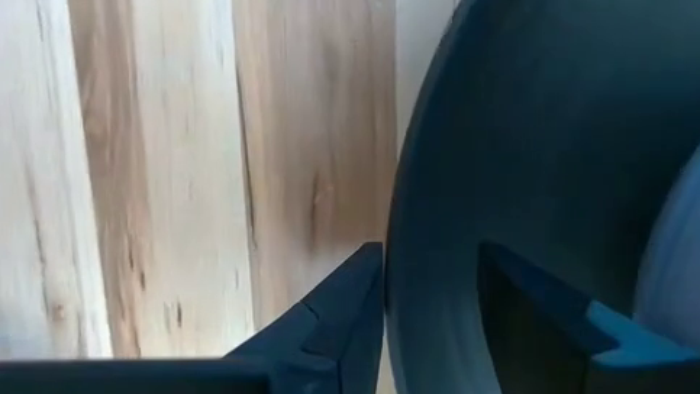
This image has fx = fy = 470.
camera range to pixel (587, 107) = 0.11 m
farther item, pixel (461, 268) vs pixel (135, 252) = pixel (135, 252)
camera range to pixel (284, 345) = 0.06 m
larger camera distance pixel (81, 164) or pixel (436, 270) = pixel (81, 164)
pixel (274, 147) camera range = 0.13 m
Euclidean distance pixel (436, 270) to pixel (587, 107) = 0.06 m
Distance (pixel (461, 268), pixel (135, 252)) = 0.09 m
